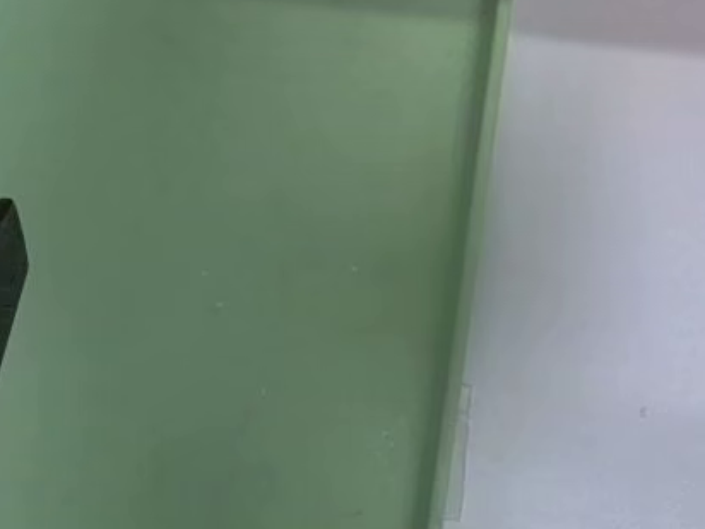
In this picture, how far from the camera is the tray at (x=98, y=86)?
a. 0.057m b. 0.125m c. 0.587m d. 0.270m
d. 0.270m
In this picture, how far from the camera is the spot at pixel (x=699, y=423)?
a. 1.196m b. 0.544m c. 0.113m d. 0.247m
d. 0.247m
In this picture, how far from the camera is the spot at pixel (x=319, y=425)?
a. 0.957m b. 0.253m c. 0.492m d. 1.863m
b. 0.253m
